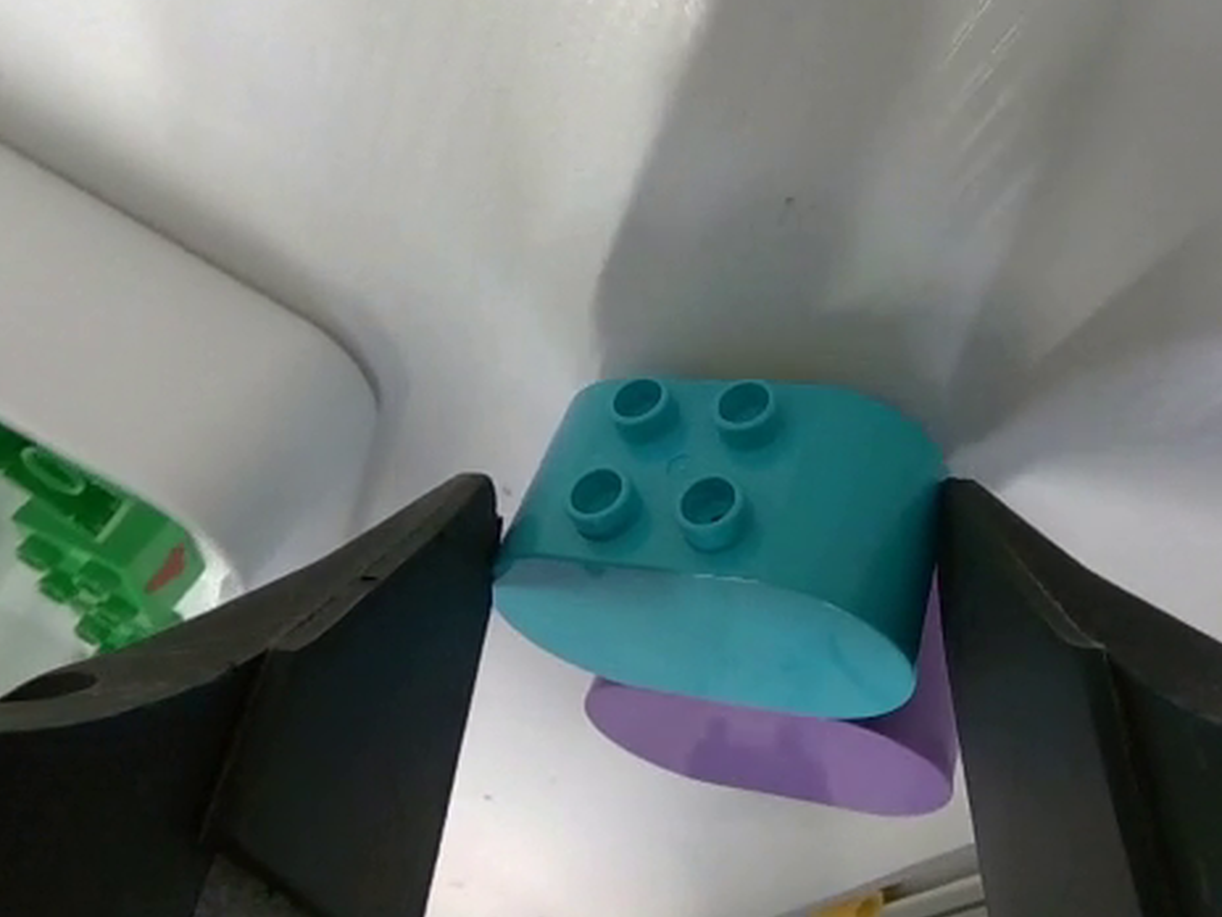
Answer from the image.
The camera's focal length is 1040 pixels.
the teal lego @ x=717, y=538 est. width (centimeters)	5.7
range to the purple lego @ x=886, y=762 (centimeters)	15.9
